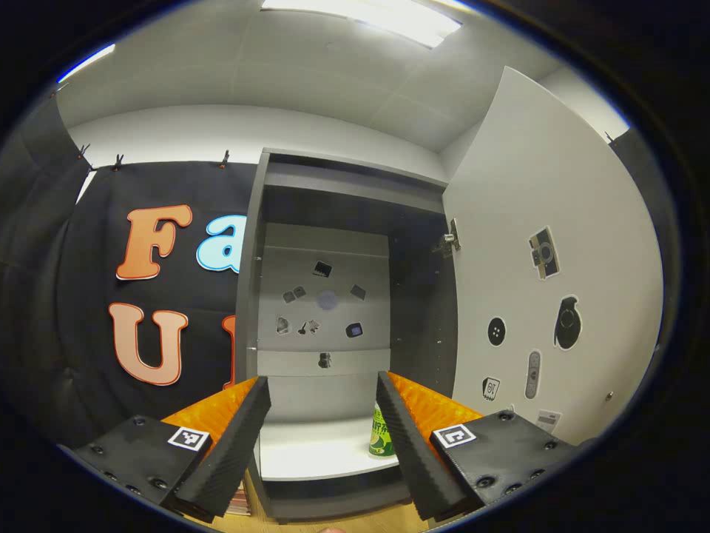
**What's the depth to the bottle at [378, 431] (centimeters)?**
34.9 cm

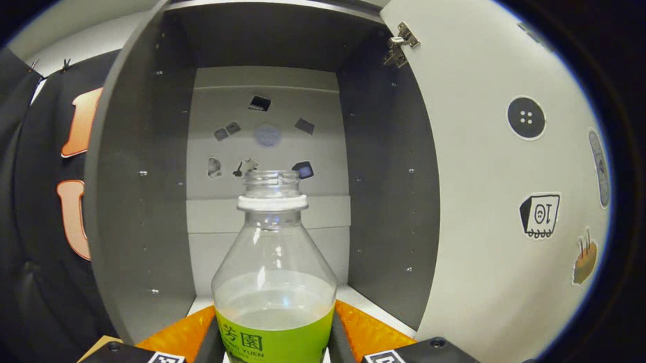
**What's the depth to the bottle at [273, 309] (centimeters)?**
7.8 cm

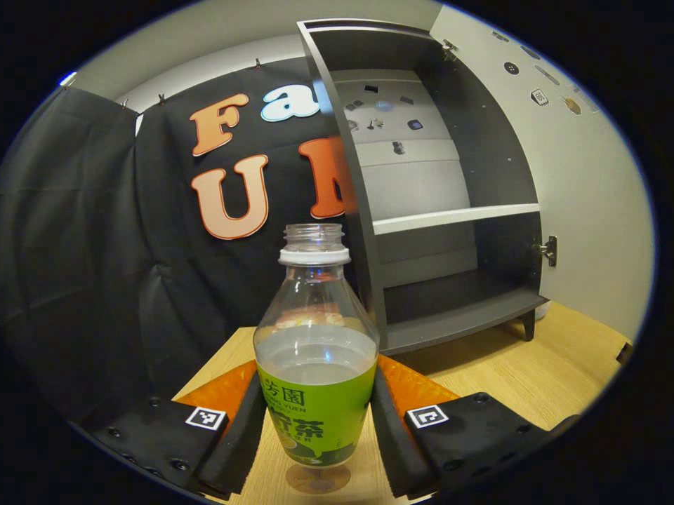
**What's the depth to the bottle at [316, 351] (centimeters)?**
8.7 cm

